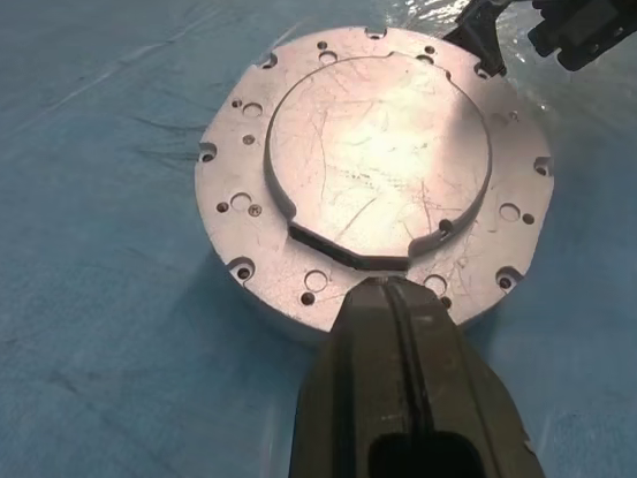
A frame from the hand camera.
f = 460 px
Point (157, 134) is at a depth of 19.8 cm.
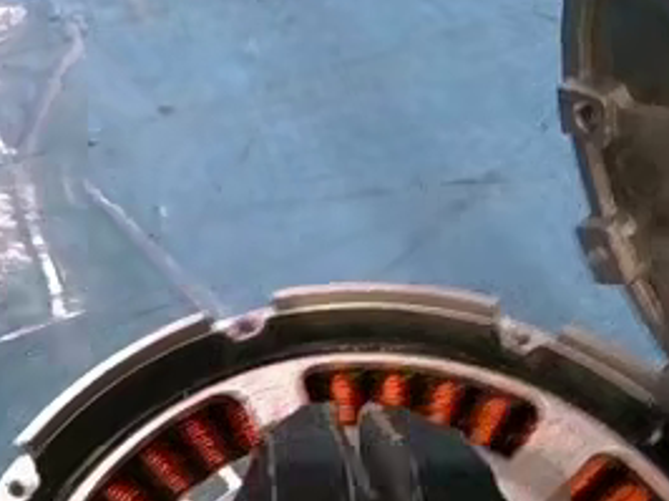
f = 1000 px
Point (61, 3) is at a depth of 21.9 cm.
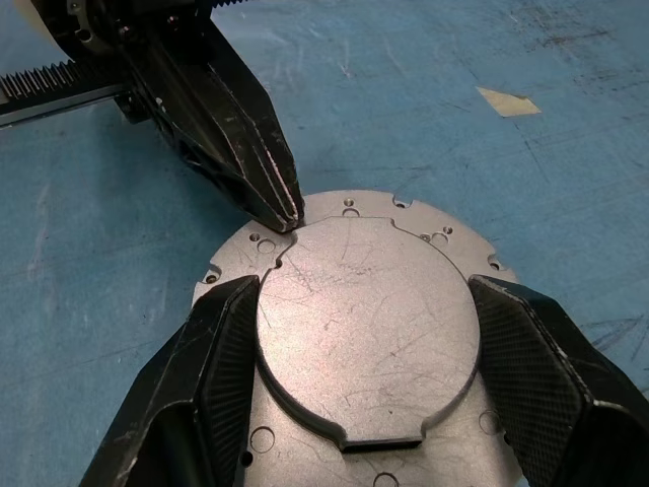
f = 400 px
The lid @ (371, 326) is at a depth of 9.4 cm.
